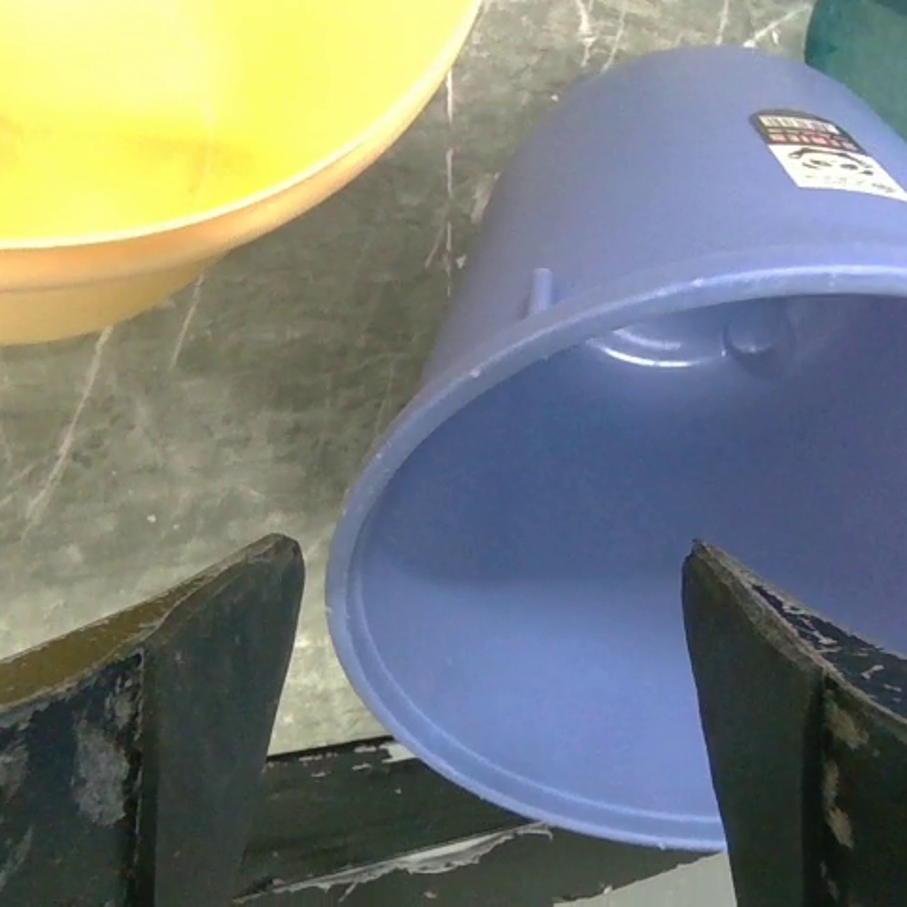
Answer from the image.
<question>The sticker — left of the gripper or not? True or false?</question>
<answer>False</answer>
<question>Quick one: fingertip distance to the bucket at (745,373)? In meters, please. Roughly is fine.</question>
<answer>0.22</answer>
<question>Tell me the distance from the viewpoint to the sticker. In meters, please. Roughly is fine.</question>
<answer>0.21</answer>
